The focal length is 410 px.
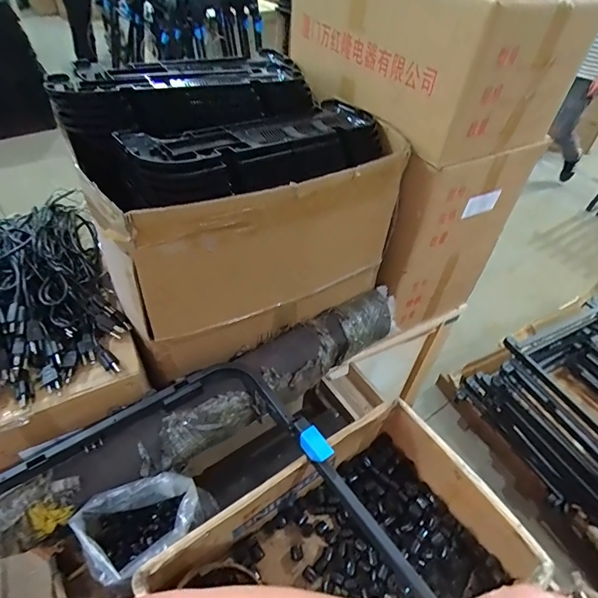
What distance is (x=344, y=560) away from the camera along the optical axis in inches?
28.37

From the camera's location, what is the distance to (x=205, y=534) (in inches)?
23.92

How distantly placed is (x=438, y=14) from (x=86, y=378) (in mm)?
803

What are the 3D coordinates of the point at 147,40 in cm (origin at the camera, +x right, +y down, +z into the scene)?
(-89.0, -151.6, 238.7)

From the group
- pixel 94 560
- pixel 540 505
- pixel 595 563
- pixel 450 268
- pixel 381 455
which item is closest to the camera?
pixel 94 560

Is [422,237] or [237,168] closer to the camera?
[237,168]

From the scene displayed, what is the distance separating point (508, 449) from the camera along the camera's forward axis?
1569 millimetres

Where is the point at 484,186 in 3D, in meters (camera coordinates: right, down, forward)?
(0.389, -0.236, 0.856)

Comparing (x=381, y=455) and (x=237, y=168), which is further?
(x=381, y=455)

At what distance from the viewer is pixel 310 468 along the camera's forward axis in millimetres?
725

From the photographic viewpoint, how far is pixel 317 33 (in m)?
0.887

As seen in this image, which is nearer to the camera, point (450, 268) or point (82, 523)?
point (82, 523)

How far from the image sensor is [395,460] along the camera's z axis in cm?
80.5

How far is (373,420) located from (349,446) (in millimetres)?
72

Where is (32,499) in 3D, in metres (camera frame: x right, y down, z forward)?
(-0.404, 0.304, 0.617)

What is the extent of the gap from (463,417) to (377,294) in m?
1.043

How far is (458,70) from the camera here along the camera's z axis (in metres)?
0.647

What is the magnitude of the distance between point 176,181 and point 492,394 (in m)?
1.307

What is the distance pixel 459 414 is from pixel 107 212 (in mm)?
1612

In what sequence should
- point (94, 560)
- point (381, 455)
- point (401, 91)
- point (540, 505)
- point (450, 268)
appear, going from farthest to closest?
point (540, 505)
point (450, 268)
point (381, 455)
point (401, 91)
point (94, 560)

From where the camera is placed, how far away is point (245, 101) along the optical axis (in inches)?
29.58

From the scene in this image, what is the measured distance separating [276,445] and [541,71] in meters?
0.885

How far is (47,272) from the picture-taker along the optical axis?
0.792 metres
